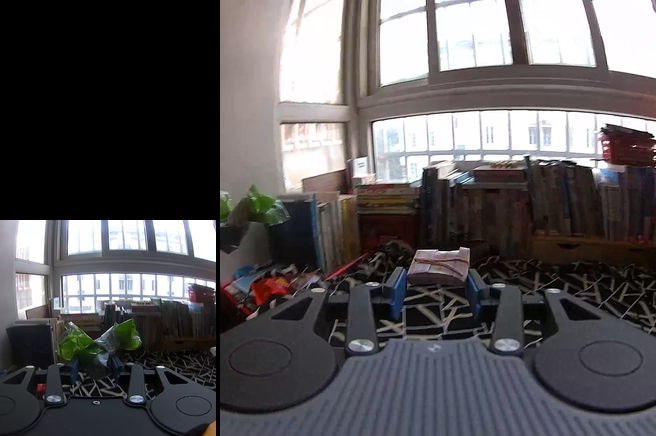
In this photo, of the spot at pixel (x=52, y=377) and the crumpled green wrapper at (x=97, y=346), the more distant one is the crumpled green wrapper at (x=97, y=346).
In this photo, of the spot at pixel (x=101, y=382) and the spot at pixel (x=76, y=244), the more distant one is the spot at pixel (x=76, y=244).
A string stretched from the spot at pixel (x=167, y=323) to the crumpled green wrapper at (x=97, y=346) would measure 796mm.
As the crow flies, the spot at pixel (x=101, y=382) to the spot at pixel (x=44, y=238) is 1033mm.
In this image, the depth of the spot at pixel (x=167, y=323) is roughly 852mm.
The camera sees the spot at pixel (x=44, y=238) at a depth of 821mm.
